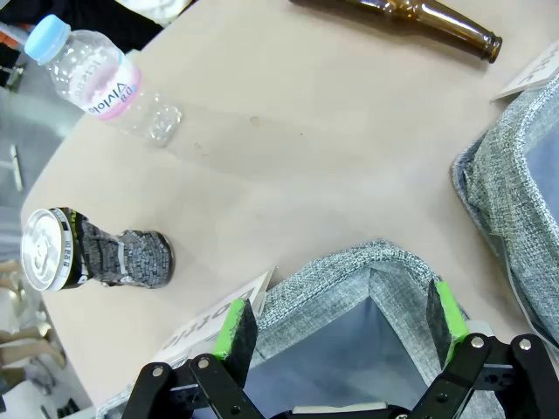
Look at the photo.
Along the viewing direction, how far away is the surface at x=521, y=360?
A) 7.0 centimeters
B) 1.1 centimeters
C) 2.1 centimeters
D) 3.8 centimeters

A

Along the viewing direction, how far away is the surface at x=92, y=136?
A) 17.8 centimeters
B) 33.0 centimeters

B

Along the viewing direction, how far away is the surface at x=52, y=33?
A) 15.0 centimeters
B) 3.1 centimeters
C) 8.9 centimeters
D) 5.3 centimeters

A

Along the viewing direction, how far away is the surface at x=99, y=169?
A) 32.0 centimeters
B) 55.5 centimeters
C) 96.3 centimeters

A

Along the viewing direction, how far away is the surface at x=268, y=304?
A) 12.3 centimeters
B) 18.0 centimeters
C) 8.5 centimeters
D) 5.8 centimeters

B

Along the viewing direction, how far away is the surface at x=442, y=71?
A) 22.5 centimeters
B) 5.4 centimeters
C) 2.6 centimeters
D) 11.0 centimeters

A

